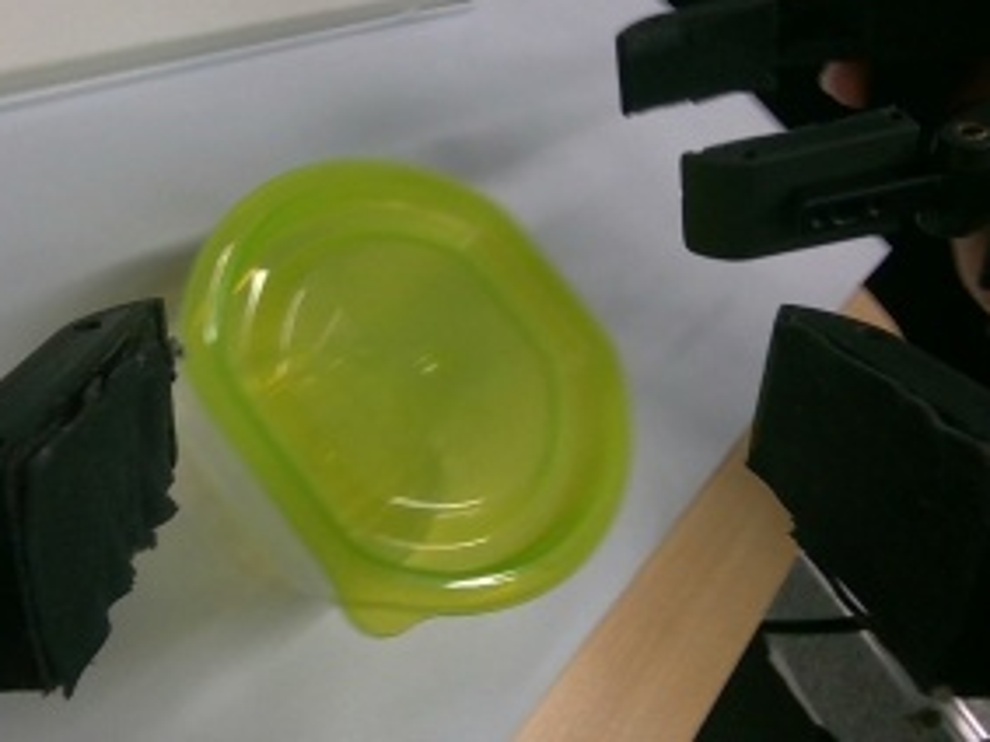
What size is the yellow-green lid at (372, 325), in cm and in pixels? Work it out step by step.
Physical size ≈ 10.3 cm
Edge pixels: (272, 183), (552, 581)
Size in pixels = √((552 - 272)² + (581 - 183)²) = 487 px
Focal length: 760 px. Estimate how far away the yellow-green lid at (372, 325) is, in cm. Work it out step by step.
Distance from the camera = focal length · physical size / size in pixels = 760 · 10.3 / 487 = 16.1 cm
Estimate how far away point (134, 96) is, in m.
0.24
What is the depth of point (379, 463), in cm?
15.4
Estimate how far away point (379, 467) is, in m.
0.15
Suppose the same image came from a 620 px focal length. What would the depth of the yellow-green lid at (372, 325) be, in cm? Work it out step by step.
Distance from the camera = focal length · physical size / size in pixels = 620 · 10.3 / 487 = 13.1 cm
